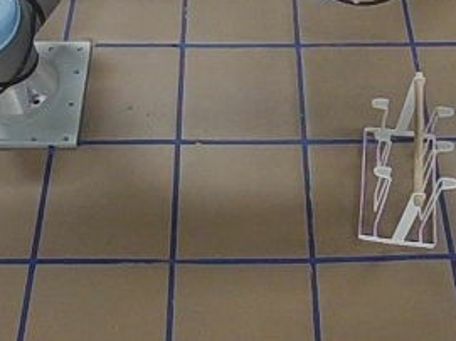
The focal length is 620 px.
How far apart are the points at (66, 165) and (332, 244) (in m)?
0.51
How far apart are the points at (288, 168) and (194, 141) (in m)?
0.19
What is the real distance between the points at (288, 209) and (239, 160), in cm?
13.4
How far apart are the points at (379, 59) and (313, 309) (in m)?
0.55
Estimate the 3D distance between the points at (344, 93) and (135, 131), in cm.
41.9
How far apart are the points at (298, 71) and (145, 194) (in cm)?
40.4
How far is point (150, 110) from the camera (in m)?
1.22
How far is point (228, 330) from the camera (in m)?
1.00
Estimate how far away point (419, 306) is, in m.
1.02
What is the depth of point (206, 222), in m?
1.10
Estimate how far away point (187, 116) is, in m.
1.22
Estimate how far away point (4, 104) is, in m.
1.16
